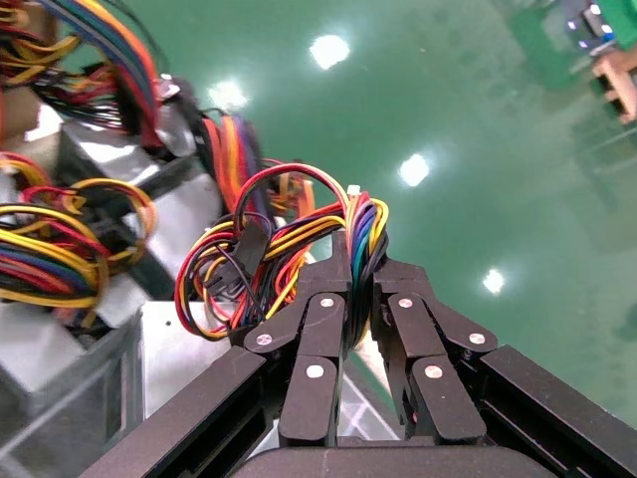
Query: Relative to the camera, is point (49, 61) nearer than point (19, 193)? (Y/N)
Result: N.
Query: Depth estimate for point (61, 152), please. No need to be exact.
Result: Approx. 32cm.
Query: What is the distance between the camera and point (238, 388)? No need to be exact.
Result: Approx. 9cm.
